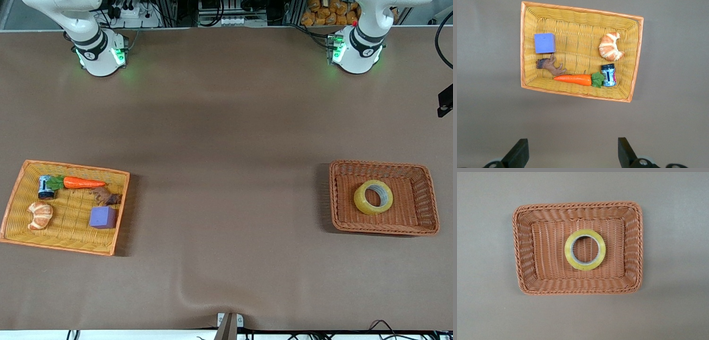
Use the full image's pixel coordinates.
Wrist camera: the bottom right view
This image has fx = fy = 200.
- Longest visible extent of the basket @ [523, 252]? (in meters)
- I'd put the basket @ [523, 252] at 0.348 m.
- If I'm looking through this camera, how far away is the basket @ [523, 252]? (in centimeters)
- Close to 56.6 cm.
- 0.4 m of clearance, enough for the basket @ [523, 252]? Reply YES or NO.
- YES
